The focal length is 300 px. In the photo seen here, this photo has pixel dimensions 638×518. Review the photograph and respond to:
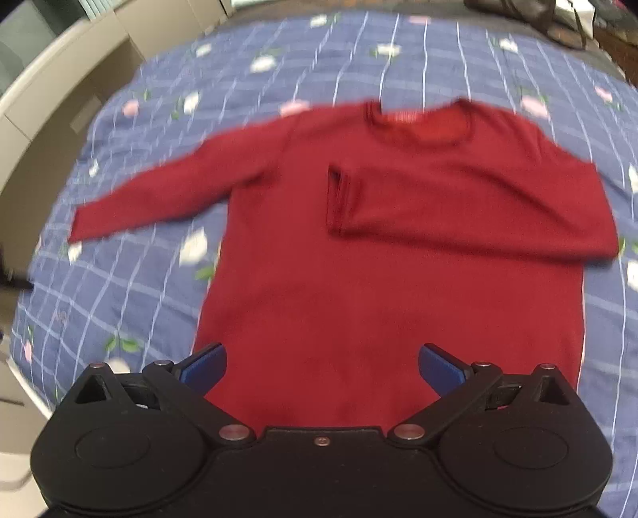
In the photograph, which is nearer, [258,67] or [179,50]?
[258,67]

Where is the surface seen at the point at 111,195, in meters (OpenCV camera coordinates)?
(-0.393, -0.149, 0.436)

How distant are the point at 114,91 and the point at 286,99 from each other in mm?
1558

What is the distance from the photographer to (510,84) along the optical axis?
0.342 metres

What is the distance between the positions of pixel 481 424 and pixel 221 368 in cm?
10.5

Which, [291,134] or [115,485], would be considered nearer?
[115,485]

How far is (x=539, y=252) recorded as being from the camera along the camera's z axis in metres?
0.242

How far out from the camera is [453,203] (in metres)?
0.279

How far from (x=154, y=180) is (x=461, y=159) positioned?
1.454 ft

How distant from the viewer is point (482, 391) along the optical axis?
69 millimetres

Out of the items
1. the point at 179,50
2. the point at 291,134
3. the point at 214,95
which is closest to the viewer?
the point at 291,134

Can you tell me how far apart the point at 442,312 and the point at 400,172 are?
0.151 m

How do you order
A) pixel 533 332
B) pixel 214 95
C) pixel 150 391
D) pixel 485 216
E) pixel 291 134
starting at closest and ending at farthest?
pixel 150 391 < pixel 533 332 < pixel 485 216 < pixel 291 134 < pixel 214 95

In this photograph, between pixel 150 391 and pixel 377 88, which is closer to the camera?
pixel 150 391

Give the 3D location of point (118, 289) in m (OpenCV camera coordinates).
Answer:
(-0.290, 0.020, 0.349)

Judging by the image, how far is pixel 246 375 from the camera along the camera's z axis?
257 mm

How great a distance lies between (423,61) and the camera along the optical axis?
1.284 feet

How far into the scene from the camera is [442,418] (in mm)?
60

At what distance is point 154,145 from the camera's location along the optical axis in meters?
0.469

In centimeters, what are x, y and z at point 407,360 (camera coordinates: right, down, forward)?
(7.1, 7.1, 23.6)

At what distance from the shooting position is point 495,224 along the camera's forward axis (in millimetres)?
263

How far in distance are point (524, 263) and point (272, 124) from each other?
1.215 feet

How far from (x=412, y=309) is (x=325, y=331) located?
7.9 cm
